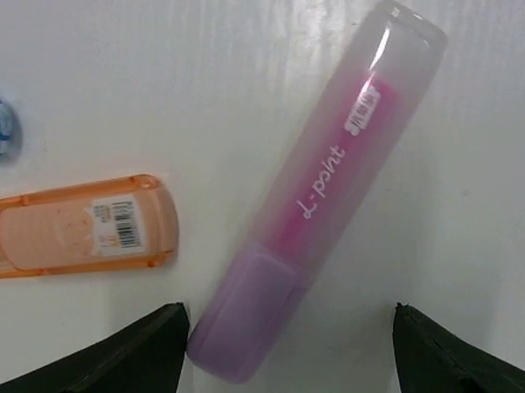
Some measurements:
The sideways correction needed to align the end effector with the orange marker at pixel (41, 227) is 0.070m left.
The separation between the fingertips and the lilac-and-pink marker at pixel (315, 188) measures 0.044m.
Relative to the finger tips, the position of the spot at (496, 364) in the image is lower.
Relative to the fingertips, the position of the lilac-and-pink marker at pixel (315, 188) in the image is higher.
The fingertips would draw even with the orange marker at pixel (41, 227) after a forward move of 0.012m.
